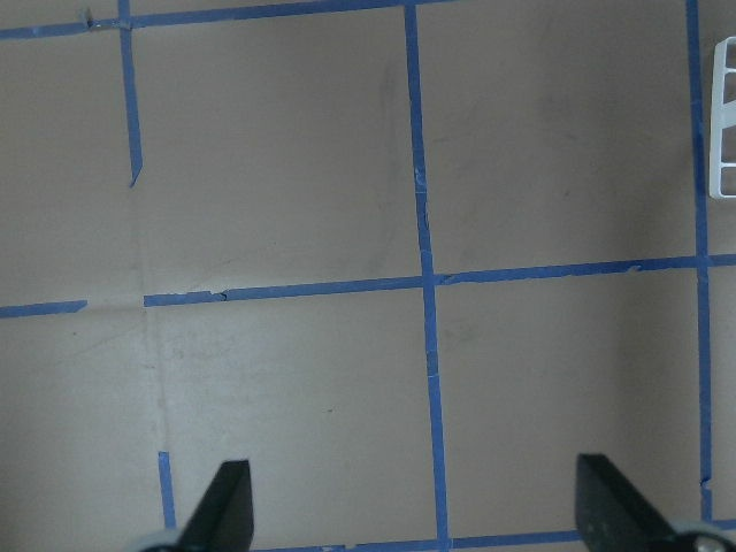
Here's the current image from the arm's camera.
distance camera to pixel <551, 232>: 460 millimetres
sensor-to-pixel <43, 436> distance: 479 millimetres
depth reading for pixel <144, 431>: 478 millimetres
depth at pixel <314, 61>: 452 millimetres
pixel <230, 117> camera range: 456 millimetres
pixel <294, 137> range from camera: 457 millimetres
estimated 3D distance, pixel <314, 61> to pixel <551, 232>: 249 millimetres
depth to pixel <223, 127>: 457 millimetres
